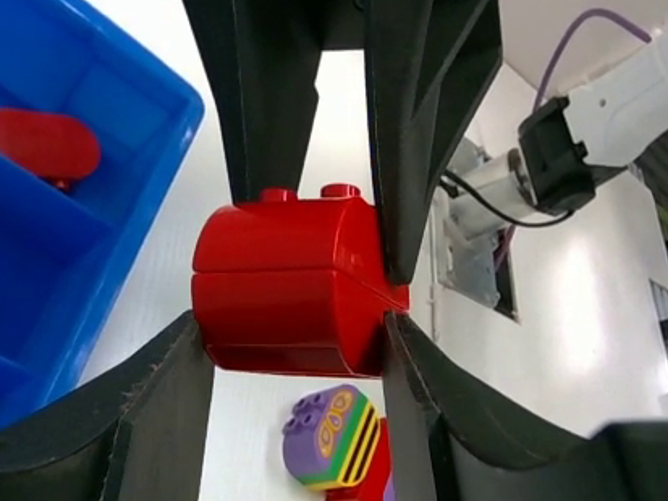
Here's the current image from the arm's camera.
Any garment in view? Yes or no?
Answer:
No
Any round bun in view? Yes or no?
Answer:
No
